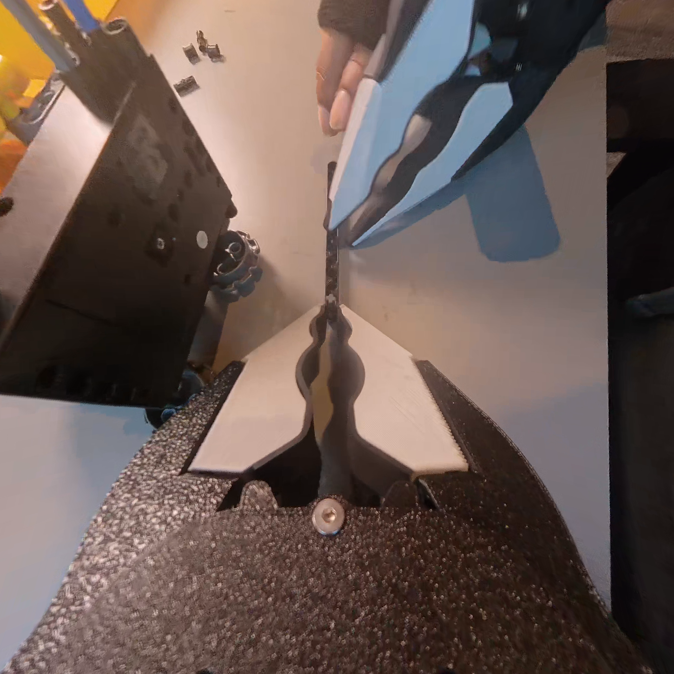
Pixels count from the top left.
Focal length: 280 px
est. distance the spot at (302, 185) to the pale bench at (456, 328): 13.2 cm
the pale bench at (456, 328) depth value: 15.7 cm
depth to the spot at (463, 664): 3.7 cm
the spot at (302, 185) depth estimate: 18.4 cm
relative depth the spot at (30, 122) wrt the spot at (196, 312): -4.3 cm
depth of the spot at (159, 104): 9.2 cm
